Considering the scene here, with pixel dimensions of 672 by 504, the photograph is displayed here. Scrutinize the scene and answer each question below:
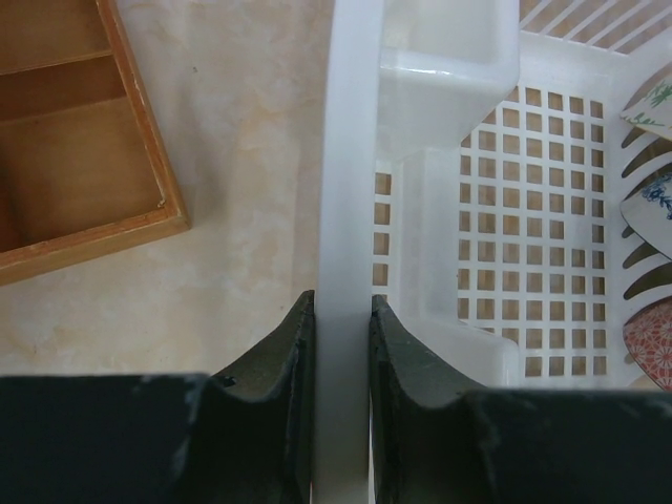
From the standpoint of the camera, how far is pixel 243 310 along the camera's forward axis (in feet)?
0.824

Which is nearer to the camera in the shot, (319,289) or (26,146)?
(319,289)

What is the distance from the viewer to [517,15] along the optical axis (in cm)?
20.0

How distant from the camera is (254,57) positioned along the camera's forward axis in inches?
10.45

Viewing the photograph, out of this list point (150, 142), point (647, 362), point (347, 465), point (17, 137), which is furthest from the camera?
point (647, 362)

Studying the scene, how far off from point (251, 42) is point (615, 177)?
28.6 centimetres

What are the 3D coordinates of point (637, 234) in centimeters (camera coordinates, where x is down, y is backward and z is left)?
(-1.3, -29.4, -21.5)

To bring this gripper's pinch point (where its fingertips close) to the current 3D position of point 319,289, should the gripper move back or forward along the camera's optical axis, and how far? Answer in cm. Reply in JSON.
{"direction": "back", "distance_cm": 2.8}

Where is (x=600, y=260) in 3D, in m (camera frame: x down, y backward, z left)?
(0.006, -0.313, -0.199)

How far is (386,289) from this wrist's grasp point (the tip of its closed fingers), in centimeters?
12.4

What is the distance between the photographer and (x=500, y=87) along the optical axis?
0.197 m

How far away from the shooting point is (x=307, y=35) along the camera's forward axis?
0.276 m

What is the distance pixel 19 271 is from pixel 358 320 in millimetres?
179

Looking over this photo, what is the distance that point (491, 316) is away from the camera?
292 millimetres

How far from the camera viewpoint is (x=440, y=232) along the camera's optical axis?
10.95 inches

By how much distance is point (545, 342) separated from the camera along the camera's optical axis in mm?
301

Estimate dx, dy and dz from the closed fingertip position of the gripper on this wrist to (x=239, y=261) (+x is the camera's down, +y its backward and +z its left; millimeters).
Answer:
(-13, -103, 63)

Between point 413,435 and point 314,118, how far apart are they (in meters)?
0.250

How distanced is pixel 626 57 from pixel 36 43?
39.9cm

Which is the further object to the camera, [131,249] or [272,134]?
[272,134]

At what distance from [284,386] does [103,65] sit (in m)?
0.208

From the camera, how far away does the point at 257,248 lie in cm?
25.6

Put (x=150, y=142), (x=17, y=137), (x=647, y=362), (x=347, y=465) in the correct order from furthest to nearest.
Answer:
(x=647, y=362), (x=17, y=137), (x=150, y=142), (x=347, y=465)

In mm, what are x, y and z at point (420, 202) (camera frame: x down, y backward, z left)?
(-34, -277, -53)

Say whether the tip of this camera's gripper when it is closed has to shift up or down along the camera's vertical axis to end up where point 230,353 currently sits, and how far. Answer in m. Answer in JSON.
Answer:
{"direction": "down", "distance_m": 0.042}

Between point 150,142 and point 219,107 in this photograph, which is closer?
point 150,142

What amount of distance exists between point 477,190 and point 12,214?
288 millimetres
